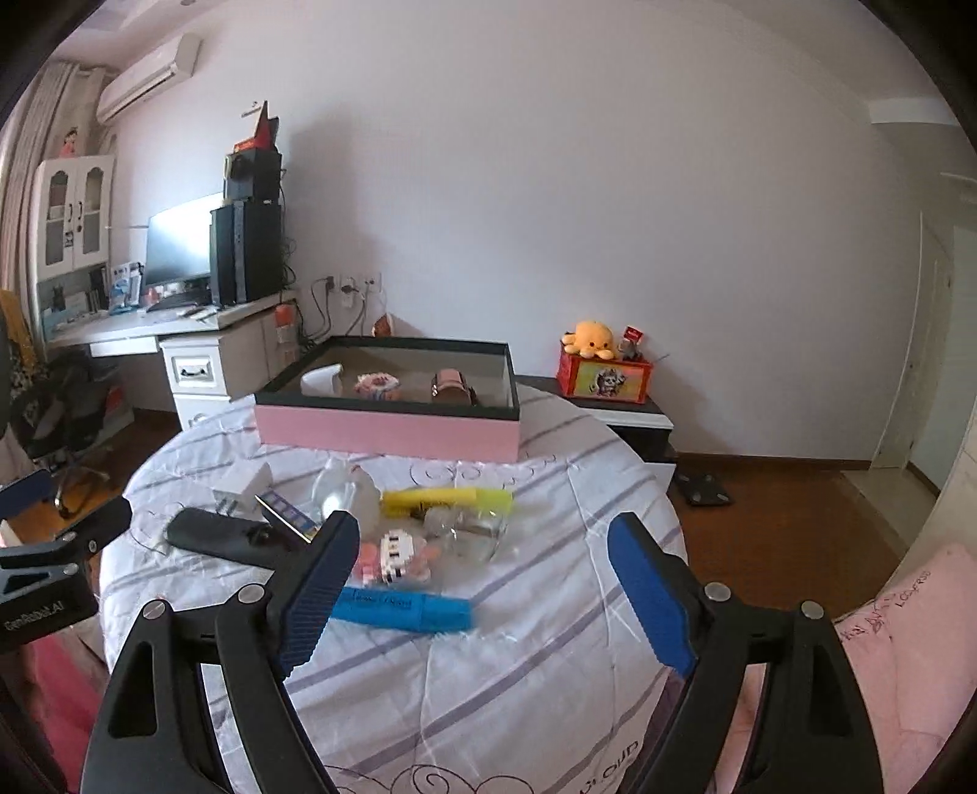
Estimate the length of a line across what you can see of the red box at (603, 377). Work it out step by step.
True size ~ 14.4 cm
Endpoints: (600, 399), (606, 360)
Apparent size = sqrt((606 - 600)**2 + (399 - 360)**2) = 39 px
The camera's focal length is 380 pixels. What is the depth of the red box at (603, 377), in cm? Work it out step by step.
Depth = focal length * true size / apparent size = 380 * 14.4 / 39 = 140.3 cm
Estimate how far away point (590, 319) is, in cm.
141.6
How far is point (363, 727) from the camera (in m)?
0.13
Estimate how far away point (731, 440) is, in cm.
163.7
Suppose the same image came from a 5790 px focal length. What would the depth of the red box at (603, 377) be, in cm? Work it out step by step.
Depth = focal length * true size / apparent size = 5790 * 14.4 / 39 = 2137.8 cm
